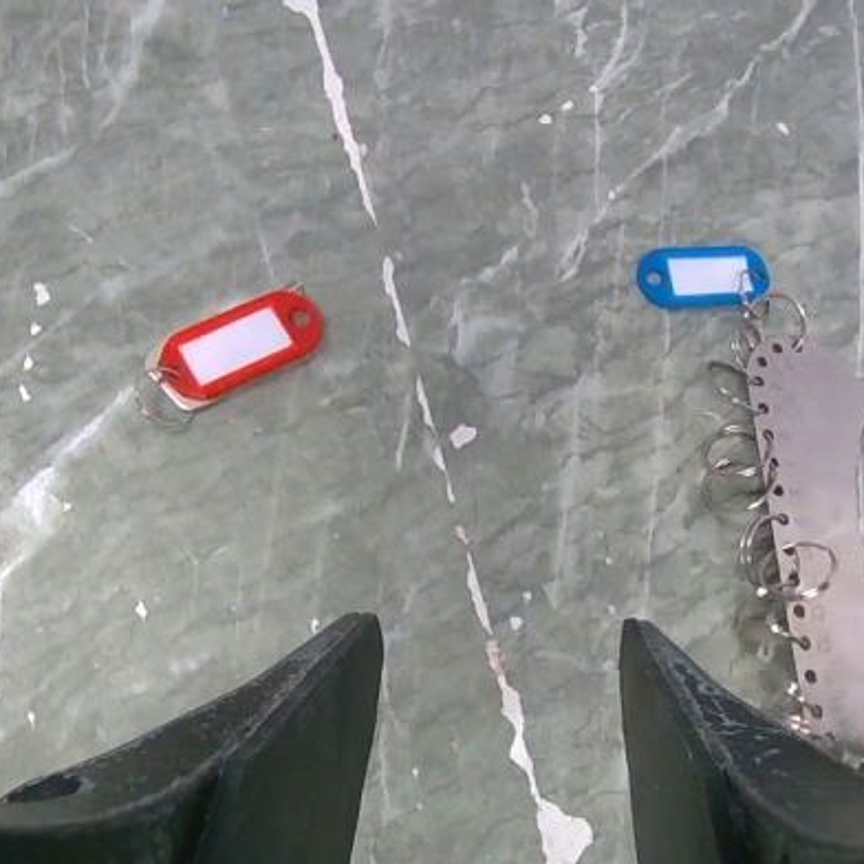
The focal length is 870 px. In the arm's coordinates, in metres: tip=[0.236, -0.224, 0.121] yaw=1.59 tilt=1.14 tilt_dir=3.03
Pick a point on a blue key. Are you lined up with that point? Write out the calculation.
Blue key: pixel (702, 274)
Going straight down, the gripper lands at: (443, 691)
Offset right in the picture ~ 0.085 m
Offset up in the picture ~ 0.143 m
Picture right, in the arm's axes = (cos(yaw), sin(yaw)) = (cos(1.59), sin(1.59)) = (-0.019, 1.000)
Picture up, in the arm's axes = (-sin(yaw), cos(yaw)) = (-1.000, -0.019)
Move = offset right * picture right + offset up * picture up = 0.085 * (-0.019, 1.000) + 0.143 * (-1.000, -0.019) = (-0.145, 0.082) m
Goal = tip + move = (0.236, -0.224) + (-0.145, 0.082) = (0.091, -0.142) m
Length of the move = sqrt((-0.145)**2 + 0.082**2) = 0.167 m
Lined up (within 0.02 m)? 0.167 >= 0.02, so no
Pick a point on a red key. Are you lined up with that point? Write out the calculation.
Red key: pixel (239, 347)
Going straight down, the gripper lands at: (443, 691)
Offset right in the picture ~ -0.065 m
Offset up in the picture ~ 0.097 m
Picture right, in the arm's axes = (cos(yaw), sin(yaw)) = (cos(1.59), sin(1.59)) = (-0.019, 1.000)
Picture up, in the arm's axes = (-sin(yaw), cos(yaw)) = (-1.000, -0.019)
Move = offset right * picture right + offset up * picture up = -0.065 * (-0.019, 1.000) + 0.097 * (-1.000, -0.019) = (-0.096, -0.067) m
Goal = tip + move = (0.236, -0.224) + (-0.096, -0.067) = (0.140, -0.291) m
Length of the move = sqrt((-0.096)**2 + (-0.067)**2) = 0.117 m
Lined up (within 0.02 m)? 0.117 >= 0.02, so no
